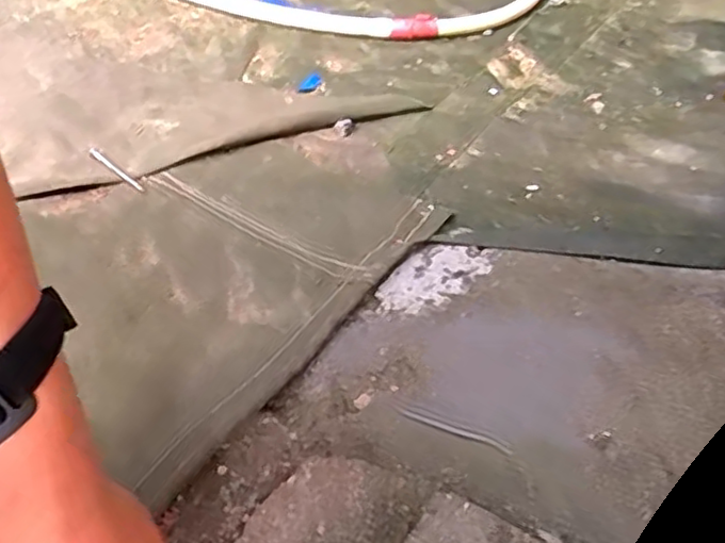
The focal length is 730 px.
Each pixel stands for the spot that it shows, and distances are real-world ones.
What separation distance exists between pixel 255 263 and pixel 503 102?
337 mm

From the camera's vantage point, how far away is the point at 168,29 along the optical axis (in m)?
0.880

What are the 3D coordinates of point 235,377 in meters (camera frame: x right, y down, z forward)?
(-0.095, 0.079, 0.544)

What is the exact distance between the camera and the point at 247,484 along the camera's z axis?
47.9 cm

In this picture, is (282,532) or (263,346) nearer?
(282,532)

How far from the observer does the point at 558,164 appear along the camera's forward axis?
0.693m

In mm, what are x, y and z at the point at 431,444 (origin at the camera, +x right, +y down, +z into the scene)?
(43, 110, 475)

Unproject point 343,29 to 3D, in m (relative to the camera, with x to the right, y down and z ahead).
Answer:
(-0.023, -0.295, 0.884)

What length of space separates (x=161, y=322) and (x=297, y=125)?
28.1 cm

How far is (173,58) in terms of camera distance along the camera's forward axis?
84.7 centimetres

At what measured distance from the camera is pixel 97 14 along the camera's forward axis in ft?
2.929

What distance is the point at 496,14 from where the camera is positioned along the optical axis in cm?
88.7

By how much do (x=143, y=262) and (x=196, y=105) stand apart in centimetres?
23.8

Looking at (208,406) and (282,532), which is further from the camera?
(208,406)

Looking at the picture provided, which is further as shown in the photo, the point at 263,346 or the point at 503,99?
the point at 503,99

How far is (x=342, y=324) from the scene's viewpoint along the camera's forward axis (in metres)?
0.576

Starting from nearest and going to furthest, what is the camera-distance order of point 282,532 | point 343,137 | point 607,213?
1. point 282,532
2. point 607,213
3. point 343,137

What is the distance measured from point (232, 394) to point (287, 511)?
113 millimetres

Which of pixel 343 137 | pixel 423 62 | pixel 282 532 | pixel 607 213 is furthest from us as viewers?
pixel 423 62

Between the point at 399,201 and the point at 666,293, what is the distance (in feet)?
0.791

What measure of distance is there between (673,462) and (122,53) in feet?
2.363

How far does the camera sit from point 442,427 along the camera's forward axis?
0.482m

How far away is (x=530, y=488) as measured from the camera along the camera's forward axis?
0.435 m
